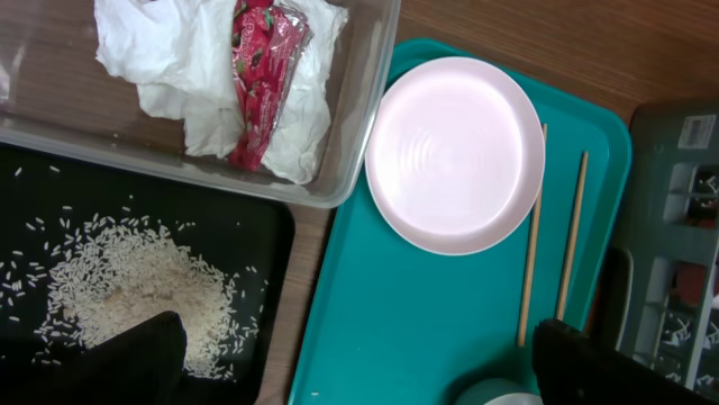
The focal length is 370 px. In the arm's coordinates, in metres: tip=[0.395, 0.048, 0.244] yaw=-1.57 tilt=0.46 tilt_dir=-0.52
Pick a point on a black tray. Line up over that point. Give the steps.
Black tray: at (93, 187)
Where the gripper would land: (294, 224)
Gap right in the picture: about -0.162 m
Gap up in the picture: about 0.033 m
Picture right, in the arm's axes = (cos(yaw), sin(yaw)) = (cos(-1.57), sin(-1.57)) = (0.001, -1.000)
Picture up, in the arm's axes = (-sin(yaw), cos(yaw)) = (1.000, 0.001)
Move = gap right * picture right + gap up * picture up = -0.162 * (0.001, -1.000) + 0.033 * (1.000, 0.001) = (0.033, 0.162) m
Goal = tip + move = (0.395, 0.048) + (0.033, 0.162) = (0.428, 0.210) m
Length of the move = sqrt(0.033^2 + 0.162^2) = 0.165 m
Lined up before moving (within 0.02 m)? 0.165 >= 0.02, so no
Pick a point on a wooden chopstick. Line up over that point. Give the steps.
Wooden chopstick: at (585, 155)
Where the gripper would land: (294, 224)
Gap right in the picture: about 0.317 m
Gap up in the picture: about 0.072 m
Picture right, in the arm's axes = (cos(yaw), sin(yaw)) = (cos(-1.57), sin(-1.57)) = (0.001, -1.000)
Picture up, in the arm's axes = (-sin(yaw), cos(yaw)) = (1.000, 0.001)
Move = gap right * picture right + gap up * picture up = 0.317 * (0.001, -1.000) + 0.072 * (1.000, 0.001) = (0.072, -0.317) m
Goal = tip + move = (0.395, 0.048) + (0.072, -0.317) = (0.467, -0.269) m
Length of the move = sqrt(0.072^2 + (-0.317)^2) = 0.325 m
Lined up before moving (within 0.02 m)? 0.325 >= 0.02, so no
